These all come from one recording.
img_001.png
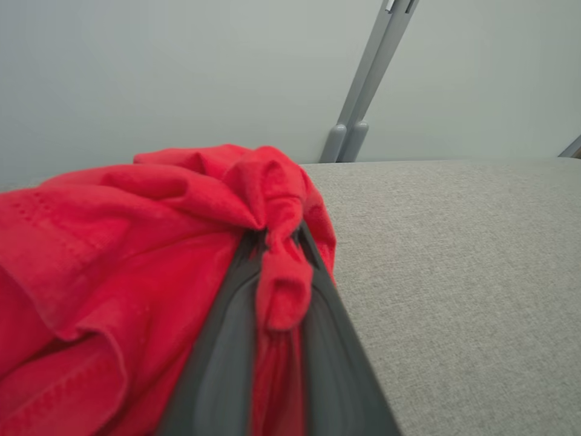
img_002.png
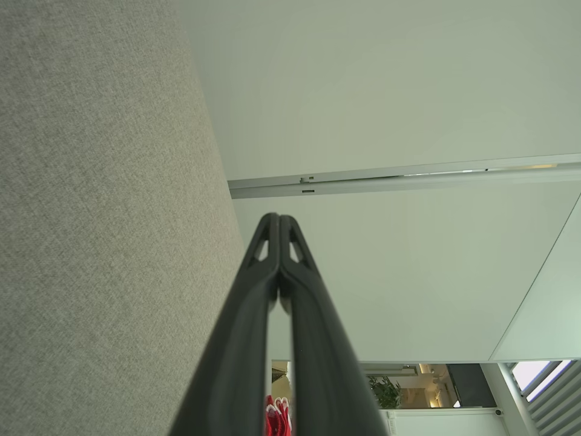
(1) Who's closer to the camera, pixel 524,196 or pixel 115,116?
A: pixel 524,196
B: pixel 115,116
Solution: B
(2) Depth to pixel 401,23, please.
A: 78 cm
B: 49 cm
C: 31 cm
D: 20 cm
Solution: B
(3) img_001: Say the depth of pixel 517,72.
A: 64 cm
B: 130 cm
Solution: A
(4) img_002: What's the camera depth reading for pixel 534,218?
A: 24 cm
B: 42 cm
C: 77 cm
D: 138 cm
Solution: C
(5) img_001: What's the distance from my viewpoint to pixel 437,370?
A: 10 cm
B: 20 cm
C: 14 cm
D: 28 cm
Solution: B
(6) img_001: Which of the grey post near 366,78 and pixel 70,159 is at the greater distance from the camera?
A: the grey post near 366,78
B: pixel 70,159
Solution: A
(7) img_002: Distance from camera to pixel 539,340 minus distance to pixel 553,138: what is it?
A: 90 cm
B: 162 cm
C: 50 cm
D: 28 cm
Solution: C
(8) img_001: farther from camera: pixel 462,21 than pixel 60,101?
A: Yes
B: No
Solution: A
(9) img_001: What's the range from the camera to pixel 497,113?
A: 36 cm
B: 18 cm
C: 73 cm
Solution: C
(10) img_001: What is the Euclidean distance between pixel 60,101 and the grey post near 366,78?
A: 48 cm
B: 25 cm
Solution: A
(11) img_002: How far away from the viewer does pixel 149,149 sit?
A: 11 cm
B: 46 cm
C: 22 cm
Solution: C
